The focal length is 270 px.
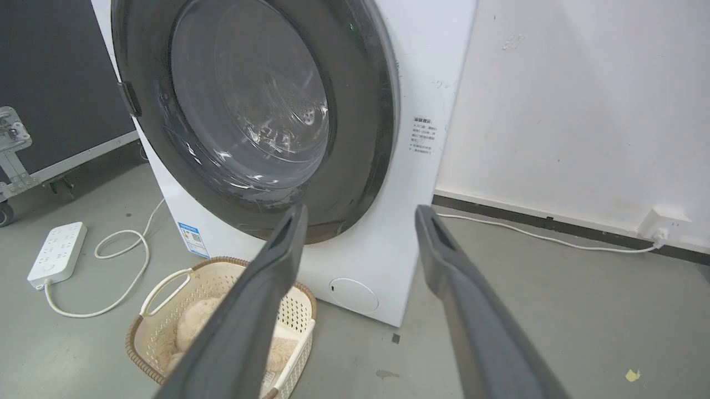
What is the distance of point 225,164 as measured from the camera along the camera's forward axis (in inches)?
20.71

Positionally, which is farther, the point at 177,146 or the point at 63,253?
the point at 63,253

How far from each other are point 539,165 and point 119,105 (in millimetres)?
1522

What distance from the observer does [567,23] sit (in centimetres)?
62.8

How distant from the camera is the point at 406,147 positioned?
363mm

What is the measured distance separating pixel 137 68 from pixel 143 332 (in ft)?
1.497

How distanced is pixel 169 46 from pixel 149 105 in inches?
4.41

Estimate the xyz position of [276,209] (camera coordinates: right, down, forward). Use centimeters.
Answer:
(-13.3, 2.5, 46.9)

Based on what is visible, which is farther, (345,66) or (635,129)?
(635,129)

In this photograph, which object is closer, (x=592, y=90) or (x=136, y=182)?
(x=592, y=90)

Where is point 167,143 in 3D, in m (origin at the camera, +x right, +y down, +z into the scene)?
(-0.341, -0.095, 0.491)

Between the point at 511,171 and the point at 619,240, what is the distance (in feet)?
1.347

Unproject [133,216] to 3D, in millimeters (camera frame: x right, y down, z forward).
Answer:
(-773, 75, 931)

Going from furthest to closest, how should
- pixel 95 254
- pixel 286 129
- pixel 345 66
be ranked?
pixel 95 254 → pixel 286 129 → pixel 345 66

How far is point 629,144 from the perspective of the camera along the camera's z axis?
0.707 meters

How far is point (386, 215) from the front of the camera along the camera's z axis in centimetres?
43.6

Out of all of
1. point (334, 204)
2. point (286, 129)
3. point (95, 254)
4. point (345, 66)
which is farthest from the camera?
point (95, 254)

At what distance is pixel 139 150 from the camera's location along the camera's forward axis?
1218mm

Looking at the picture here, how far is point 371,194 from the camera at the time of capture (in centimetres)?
36.8

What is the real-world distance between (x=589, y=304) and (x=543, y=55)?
65.5 centimetres

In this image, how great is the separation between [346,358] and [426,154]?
1.537 feet

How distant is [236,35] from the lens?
0.413 meters

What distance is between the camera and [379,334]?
2.019ft
